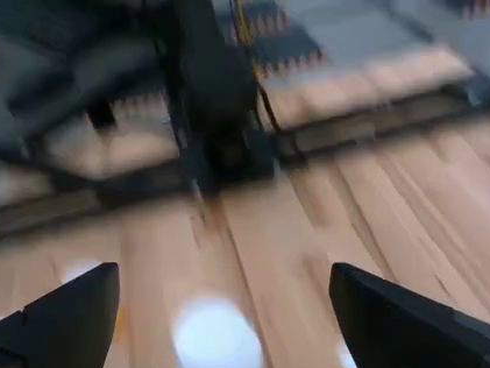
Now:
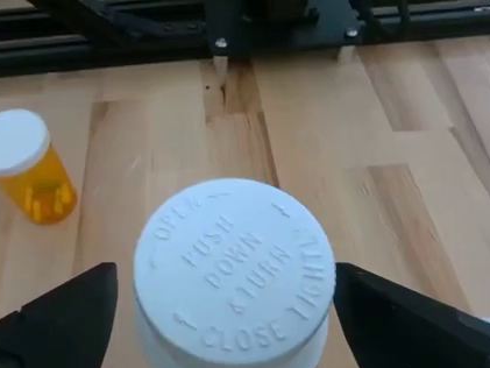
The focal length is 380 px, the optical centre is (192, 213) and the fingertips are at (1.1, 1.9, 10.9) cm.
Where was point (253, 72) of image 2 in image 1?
[221, 202]
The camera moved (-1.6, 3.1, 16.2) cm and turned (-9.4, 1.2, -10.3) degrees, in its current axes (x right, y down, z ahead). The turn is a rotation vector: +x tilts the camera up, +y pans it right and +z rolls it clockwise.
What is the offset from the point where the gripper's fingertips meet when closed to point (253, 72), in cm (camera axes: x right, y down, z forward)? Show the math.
In image 1: (221, 202)
Lens distortion: small
Corrected for the turn = (221, 202) rotated by (9.4, -1.2, 10.3) degrees = (221, 144)
Parallax in y = 144 - 72 = 72 px
Pixels from centre = 144 - 213 = -69 px
Depth = (focal length × move down - pixels from centre × move ahead) / parallax = (380 × 3.1 - (-69) × 16.2) / 72 = (1178 - (-1117.8)) / 72 = 2295.8 / 72 = 31.9 cm
Right of the camera = (x - centre x) × depth / focal length = (253 - 192) × 31.9 / 380 = 5.1 cm
Down from the camera = (y - centre y) × depth / focal length = (72 - 213) × 31.9 / 380 = -11.8 cm
Offset = (right, down, depth) - fingertips = (5.1, -11.8, 31.9) - (1.1, 1.9, 10.9) = (4.0, -13.7, 21.0) cm
Would the fingertips close on that exact spot? no
